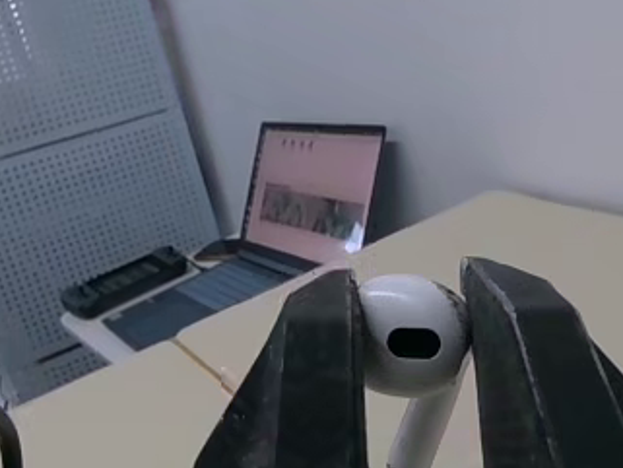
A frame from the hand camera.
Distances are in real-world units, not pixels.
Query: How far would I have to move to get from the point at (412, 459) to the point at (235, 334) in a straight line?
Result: 23.4 inches.
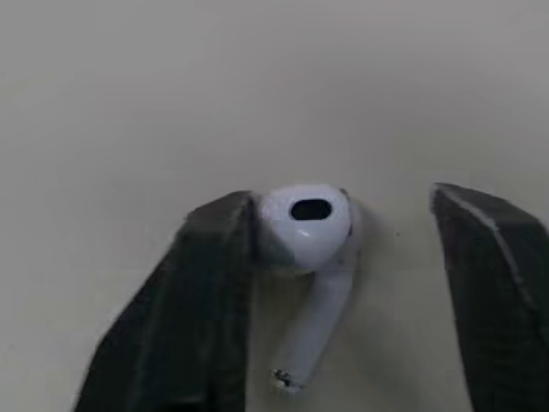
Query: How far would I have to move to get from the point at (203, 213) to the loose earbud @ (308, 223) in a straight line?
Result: 0.7 inches.
